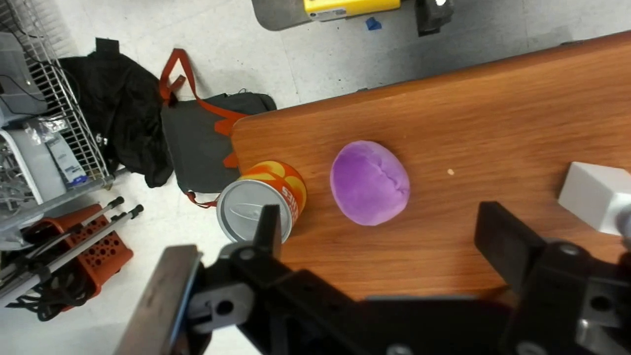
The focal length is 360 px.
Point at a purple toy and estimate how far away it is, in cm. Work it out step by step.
Pixel: (368, 175)
Opposite edges: (346, 145), (390, 218)
Apparent span = √((390 - 346)² + (218 - 145)²) = 85 px
Real span ≈ 6.6 cm
Distance from the camera = focal length × real span / apparent span = 360 × 6.6 / 85 = 28.0 cm
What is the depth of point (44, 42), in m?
1.139
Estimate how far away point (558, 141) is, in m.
0.276
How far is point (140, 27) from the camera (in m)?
1.077
